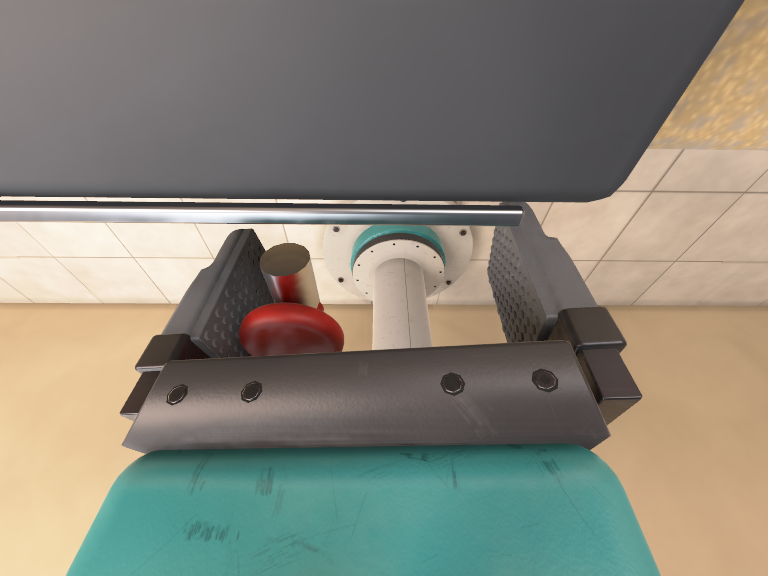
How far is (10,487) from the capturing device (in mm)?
896

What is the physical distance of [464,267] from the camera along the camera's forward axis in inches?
45.10

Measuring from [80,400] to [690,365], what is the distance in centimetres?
229.0

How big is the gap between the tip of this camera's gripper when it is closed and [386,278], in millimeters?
804

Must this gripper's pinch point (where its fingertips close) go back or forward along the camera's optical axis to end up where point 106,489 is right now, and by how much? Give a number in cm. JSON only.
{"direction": "forward", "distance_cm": 76.7}

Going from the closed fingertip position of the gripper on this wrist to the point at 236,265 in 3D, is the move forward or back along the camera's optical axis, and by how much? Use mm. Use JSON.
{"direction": "back", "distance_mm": 22}

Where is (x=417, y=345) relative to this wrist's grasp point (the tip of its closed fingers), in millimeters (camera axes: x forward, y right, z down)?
(641, 88, 162)

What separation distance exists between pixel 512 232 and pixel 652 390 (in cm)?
146.4

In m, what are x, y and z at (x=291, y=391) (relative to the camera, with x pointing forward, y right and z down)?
(0.065, -0.020, 0.022)

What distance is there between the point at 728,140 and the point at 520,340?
110 millimetres

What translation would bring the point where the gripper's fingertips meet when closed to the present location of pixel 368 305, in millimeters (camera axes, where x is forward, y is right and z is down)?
(1245, -68, 95)

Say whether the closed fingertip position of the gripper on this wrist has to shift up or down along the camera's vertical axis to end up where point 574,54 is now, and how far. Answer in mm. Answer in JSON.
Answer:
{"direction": "up", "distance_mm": 17}

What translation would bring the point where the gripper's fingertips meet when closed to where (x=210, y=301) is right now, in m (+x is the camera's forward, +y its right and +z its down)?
(-0.034, -0.053, 0.020)

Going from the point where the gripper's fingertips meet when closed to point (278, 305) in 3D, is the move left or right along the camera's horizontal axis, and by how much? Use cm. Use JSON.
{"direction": "left", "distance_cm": 3.1}

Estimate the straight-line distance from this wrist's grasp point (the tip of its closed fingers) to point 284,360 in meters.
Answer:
0.07

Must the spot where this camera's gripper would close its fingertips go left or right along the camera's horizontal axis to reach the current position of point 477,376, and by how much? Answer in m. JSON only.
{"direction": "right", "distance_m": 0.022}

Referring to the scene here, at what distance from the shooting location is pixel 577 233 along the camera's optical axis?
1.09 meters

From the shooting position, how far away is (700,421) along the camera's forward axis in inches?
41.68

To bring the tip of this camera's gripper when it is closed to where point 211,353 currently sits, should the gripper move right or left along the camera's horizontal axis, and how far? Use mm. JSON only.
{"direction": "left", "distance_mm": 51}

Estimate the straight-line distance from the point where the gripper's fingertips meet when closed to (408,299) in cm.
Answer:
74.1
